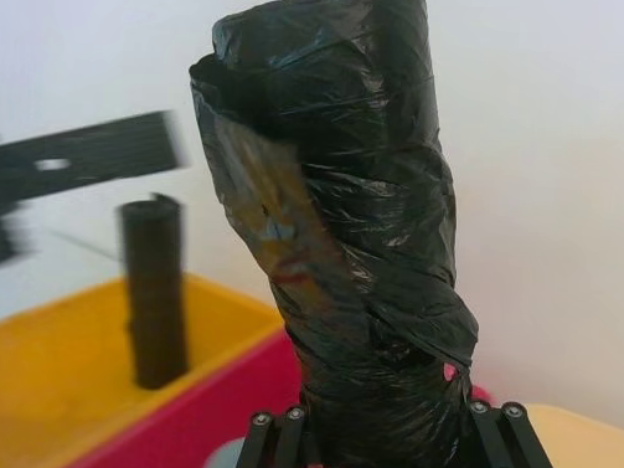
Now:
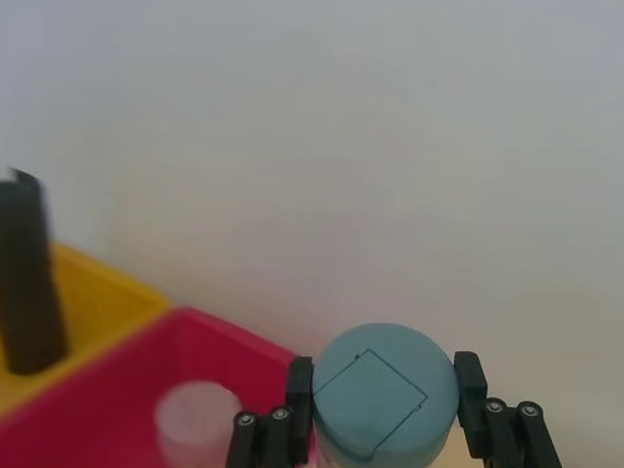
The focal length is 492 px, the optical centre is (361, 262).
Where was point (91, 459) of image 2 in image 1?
hidden
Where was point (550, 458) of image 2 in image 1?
on the gripper
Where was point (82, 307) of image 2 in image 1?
[197, 327]
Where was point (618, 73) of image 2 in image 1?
out of view
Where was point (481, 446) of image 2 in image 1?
on the gripper
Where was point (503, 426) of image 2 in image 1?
on the gripper
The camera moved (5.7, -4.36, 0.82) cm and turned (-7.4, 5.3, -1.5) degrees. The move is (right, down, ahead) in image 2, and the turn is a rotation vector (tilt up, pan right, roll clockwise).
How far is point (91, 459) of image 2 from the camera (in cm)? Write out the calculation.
In image 1: hidden, so can't triangulate
Depth by eye ≈ 35.0 cm
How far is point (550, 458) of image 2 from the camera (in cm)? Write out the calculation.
In image 1: it moves with the camera, so can't triangulate
Depth by eye ≈ 12.8 cm
